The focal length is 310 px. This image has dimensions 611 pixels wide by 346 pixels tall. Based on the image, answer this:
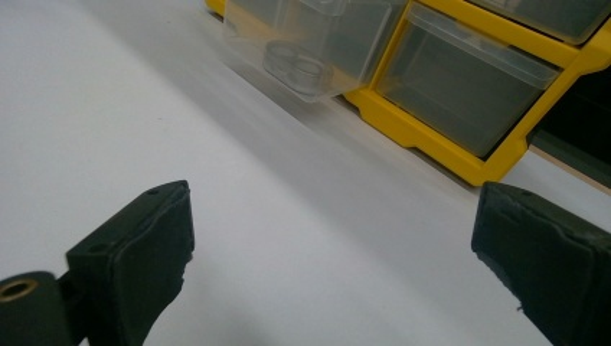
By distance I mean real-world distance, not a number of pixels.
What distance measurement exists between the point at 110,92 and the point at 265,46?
119 millimetres

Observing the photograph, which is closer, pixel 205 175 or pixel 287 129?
pixel 205 175

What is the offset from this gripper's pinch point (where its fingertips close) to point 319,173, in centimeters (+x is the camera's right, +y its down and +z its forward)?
(0.1, -0.6, 10.7)

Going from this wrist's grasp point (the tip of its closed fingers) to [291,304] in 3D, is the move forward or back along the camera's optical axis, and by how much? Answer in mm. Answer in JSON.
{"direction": "forward", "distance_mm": 29}

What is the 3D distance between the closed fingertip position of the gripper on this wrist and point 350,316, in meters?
0.070

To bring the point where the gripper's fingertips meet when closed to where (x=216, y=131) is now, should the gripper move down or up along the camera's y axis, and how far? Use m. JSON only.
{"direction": "up", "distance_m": 0.035}

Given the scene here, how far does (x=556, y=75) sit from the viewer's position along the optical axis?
20.2cm

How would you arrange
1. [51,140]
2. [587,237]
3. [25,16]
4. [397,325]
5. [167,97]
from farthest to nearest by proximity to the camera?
[25,16]
[167,97]
[51,140]
[397,325]
[587,237]

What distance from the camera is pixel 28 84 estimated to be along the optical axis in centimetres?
19.9

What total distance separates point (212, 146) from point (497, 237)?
0.561 ft

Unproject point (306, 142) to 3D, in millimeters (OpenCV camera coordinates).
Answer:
(1, -24, 244)

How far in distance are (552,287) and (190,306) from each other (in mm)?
121

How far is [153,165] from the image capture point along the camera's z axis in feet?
0.587

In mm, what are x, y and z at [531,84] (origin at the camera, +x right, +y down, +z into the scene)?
(153, -60, 210)

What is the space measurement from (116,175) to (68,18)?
0.698 ft

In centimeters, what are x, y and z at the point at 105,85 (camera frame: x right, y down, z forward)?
(-14.2, -6.2, 22.1)

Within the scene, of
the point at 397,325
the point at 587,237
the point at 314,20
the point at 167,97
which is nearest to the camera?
the point at 587,237

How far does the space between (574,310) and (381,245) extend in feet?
0.408

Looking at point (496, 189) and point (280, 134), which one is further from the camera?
point (280, 134)

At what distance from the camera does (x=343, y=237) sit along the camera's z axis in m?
0.182

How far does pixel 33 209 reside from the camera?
0.139 metres

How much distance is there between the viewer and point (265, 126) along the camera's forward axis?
244 millimetres

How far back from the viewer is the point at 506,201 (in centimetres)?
8.0

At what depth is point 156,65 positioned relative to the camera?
0.263 m

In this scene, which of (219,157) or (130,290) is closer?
(130,290)

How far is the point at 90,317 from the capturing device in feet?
0.193

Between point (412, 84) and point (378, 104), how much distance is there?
3.4 centimetres
